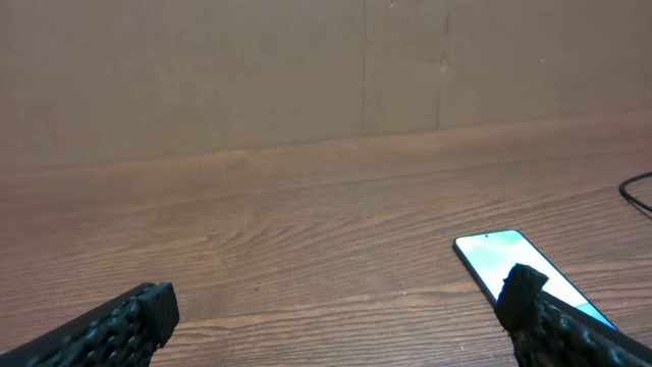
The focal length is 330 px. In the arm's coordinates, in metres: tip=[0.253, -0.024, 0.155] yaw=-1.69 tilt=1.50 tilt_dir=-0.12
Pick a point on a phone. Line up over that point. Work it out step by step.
Phone: at (490, 251)
Spot straight below the gripper: below the picture
Gap right in the picture ≈ 0.162 m
Gap up in the picture ≈ 0.191 m
Picture right, in the arm's axes = (cos(yaw), sin(yaw)) = (cos(-1.69), sin(-1.69)) = (-0.119, -0.993)
Picture up, in the arm's axes = (-sin(yaw), cos(yaw)) = (0.993, -0.119)
Move = gap right * picture right + gap up * picture up = 0.162 * (-0.119, -0.993) + 0.191 * (0.993, -0.119) = (0.170, -0.184) m
Target = tip + move = (0.253, -0.024) + (0.170, -0.184) = (0.423, -0.208) m
Length of the move = sqrt(0.170^2 + (-0.184)^2) = 0.251 m
Lined up to begin with (within 0.02 m)? 0.251 >= 0.02, so no
